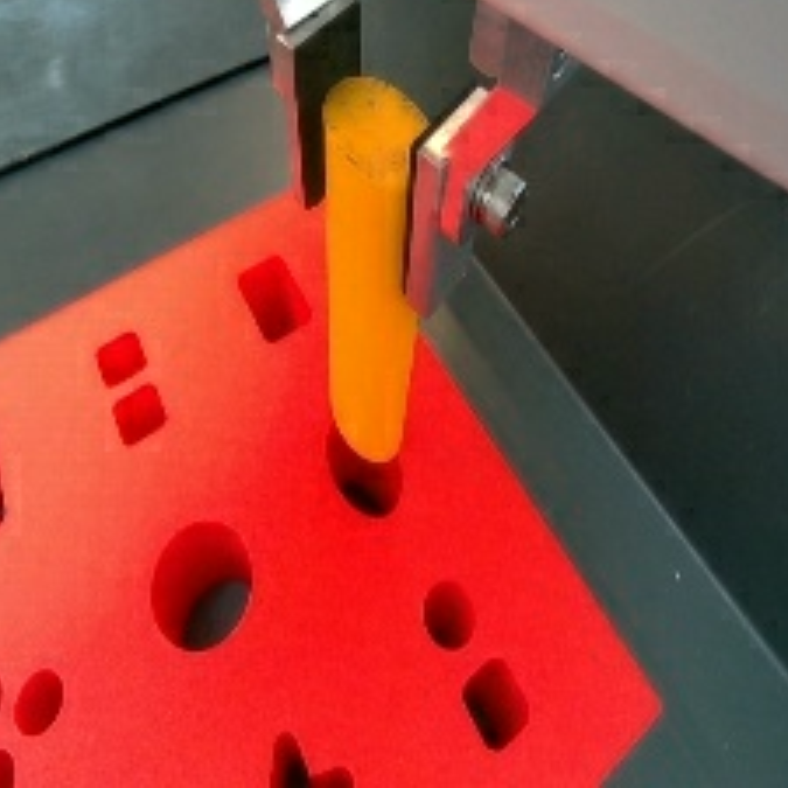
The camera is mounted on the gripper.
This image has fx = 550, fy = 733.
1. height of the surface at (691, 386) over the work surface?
around 0.042 m
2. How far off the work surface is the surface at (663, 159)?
around 0.091 m
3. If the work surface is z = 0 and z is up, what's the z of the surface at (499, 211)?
around 0.170 m
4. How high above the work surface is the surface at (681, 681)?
around 0.000 m
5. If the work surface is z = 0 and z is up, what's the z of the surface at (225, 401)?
around 0.050 m
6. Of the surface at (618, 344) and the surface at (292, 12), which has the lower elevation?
the surface at (618, 344)
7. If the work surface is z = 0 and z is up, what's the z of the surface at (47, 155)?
around 0.000 m
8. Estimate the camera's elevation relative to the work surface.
around 0.245 m
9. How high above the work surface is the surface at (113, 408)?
around 0.051 m
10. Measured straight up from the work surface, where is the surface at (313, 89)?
around 0.165 m
